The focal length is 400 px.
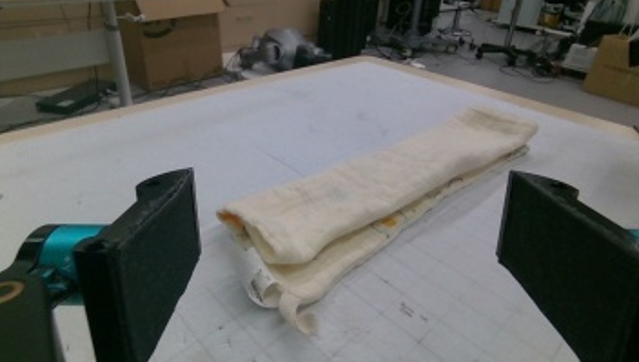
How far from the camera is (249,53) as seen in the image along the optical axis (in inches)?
104.46

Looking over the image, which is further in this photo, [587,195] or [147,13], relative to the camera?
[147,13]

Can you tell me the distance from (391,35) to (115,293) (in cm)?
375.6

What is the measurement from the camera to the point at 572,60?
9.787 feet

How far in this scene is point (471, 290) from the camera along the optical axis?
0.744ft

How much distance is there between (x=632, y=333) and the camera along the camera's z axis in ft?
0.21

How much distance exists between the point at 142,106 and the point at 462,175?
1.116 feet

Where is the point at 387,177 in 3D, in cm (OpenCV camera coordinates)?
(4.9, -0.3, 28.7)

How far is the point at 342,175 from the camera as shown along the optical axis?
292 mm

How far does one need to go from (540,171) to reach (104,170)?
0.37 meters

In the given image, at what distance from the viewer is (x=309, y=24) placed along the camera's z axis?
11.242ft

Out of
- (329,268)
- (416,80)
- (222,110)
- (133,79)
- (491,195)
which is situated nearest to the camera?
(329,268)

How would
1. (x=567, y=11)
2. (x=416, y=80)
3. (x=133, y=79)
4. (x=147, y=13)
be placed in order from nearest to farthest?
1. (x=416, y=80)
2. (x=147, y=13)
3. (x=133, y=79)
4. (x=567, y=11)

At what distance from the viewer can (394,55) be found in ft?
11.14

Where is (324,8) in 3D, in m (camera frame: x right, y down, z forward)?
(0.035, -1.386, 3.131)

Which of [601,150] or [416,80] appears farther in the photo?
[416,80]

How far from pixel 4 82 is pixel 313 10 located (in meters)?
2.31

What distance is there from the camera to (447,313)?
0.21 metres

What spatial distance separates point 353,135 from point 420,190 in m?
0.14

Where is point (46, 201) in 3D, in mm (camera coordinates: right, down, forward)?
(-194, 14, 274)

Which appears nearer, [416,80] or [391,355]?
[391,355]

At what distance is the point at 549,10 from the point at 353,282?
419.1 cm

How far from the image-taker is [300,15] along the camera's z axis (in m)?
3.31
